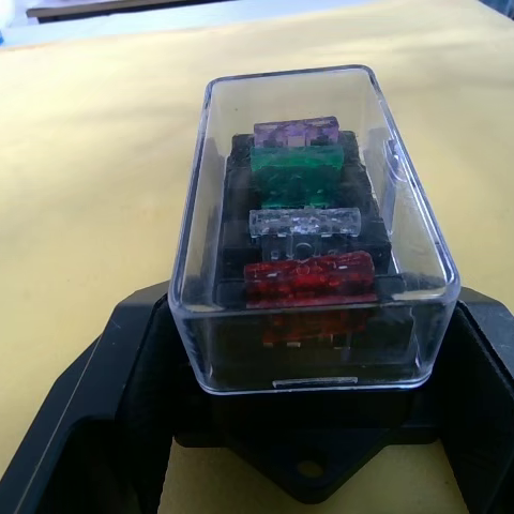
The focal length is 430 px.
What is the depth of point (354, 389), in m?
0.071
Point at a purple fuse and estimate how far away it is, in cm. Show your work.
Pixel: (315, 131)
Edge pixels: (253, 136), (338, 130)
Span in the image = √((338 − 253)² + (136 − 130)²) = 85 px
Real span ≈ 2.2 cm
Depth = focal length × real span ÷ span in the image = 430 × 2.2 ÷ 85 = 11.1 cm
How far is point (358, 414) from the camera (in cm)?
7.4
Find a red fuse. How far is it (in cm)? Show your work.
Pixel: (330, 278)
Edge pixels: (246, 285), (374, 276)
Span in the image = √((374 − 246)² + (285 − 276)²) = 128 px
Real span ≈ 2.0 cm
Depth = focal length × real span ÷ span in the image = 430 × 2.0 ÷ 128 = 6.7 cm
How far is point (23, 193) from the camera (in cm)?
18.0
